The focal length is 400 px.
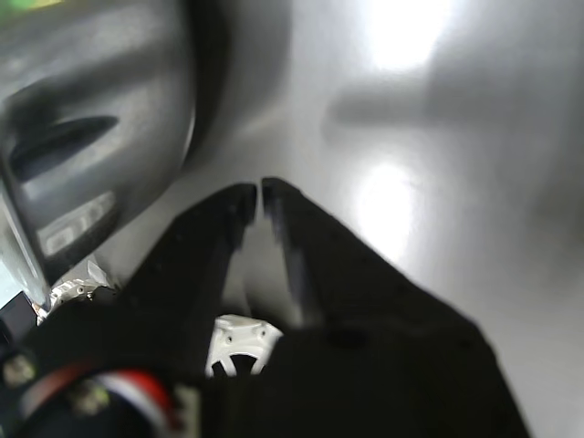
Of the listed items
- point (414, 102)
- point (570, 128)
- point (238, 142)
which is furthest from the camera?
point (238, 142)

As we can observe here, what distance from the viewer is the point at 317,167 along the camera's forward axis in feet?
0.521

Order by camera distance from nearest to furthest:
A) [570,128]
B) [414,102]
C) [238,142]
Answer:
1. [570,128]
2. [414,102]
3. [238,142]

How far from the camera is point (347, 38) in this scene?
12.0cm

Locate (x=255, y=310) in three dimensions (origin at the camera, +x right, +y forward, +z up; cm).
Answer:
(-1.7, 24.4, -5.6)

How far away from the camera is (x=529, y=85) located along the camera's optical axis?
0.093 m

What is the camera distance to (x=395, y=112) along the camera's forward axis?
127 mm

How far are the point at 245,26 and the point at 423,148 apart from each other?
82 millimetres

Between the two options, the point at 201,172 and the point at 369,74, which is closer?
the point at 369,74

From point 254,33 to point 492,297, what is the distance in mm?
144

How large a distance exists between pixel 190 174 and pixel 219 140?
0.116 ft

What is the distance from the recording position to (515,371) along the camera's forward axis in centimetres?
15.3

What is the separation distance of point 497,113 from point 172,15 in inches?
4.66

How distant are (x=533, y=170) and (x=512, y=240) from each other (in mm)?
30

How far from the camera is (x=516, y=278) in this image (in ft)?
0.430

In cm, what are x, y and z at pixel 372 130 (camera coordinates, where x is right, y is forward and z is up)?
(3.2, 13.6, 3.2)

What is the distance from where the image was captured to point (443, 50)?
0.343 feet

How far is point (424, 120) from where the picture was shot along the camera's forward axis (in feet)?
0.401

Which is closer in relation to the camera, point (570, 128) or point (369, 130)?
point (570, 128)

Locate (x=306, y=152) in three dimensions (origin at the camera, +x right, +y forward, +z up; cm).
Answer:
(0.9, 15.8, 2.8)

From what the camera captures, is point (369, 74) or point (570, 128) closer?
point (570, 128)

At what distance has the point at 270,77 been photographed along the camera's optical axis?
146mm

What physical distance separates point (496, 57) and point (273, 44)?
0.082 meters
